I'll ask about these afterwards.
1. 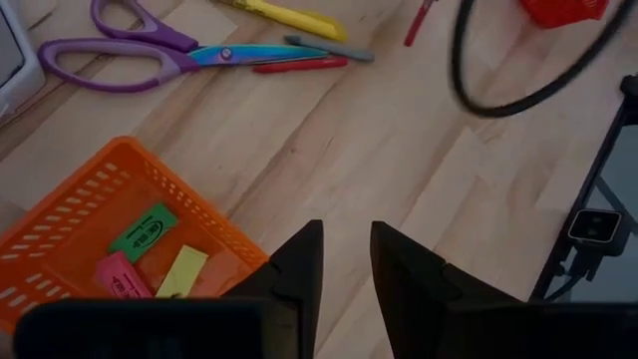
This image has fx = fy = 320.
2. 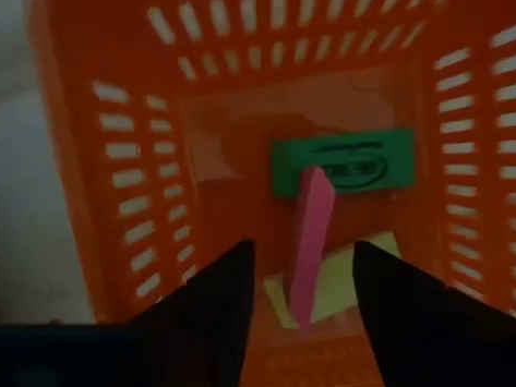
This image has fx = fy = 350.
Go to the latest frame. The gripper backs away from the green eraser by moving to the left.
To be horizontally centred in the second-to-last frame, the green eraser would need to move right.
